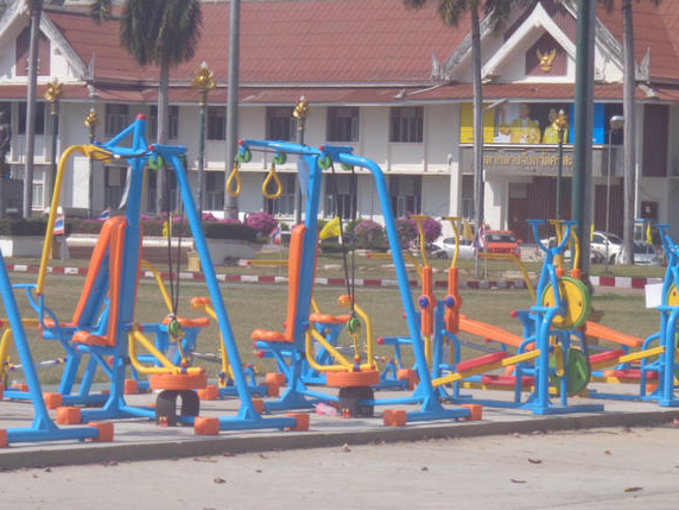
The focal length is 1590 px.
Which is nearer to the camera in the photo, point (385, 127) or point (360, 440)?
point (360, 440)

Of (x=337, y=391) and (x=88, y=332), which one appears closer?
(x=88, y=332)

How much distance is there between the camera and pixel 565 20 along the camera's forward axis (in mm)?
60318

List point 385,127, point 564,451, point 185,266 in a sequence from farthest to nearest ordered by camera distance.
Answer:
point 385,127, point 185,266, point 564,451

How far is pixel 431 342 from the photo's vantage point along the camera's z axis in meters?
14.9

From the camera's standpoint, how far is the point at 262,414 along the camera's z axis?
1370 centimetres

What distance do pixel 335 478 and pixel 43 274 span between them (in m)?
3.59

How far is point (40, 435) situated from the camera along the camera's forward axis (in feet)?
37.4

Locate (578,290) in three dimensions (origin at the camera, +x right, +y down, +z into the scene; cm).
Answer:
(214, 32, 1419)

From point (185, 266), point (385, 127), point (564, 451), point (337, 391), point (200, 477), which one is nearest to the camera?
point (200, 477)

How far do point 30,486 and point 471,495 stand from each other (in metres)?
2.85

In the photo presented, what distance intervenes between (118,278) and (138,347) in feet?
20.2

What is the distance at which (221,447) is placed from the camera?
39.3ft

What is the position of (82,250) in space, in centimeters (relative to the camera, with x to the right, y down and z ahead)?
(-875, -16, 5408)

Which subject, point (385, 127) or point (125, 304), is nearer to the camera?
point (125, 304)

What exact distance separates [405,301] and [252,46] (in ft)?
186

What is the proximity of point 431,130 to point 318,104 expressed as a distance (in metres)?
4.86

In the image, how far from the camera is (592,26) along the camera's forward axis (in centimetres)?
1655

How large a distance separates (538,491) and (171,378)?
3.22 m

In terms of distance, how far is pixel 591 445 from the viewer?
13174 mm

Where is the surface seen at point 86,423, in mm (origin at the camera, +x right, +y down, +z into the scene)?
(-2012, 1338, 12648)

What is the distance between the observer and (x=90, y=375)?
44.4ft

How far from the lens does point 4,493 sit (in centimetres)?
981
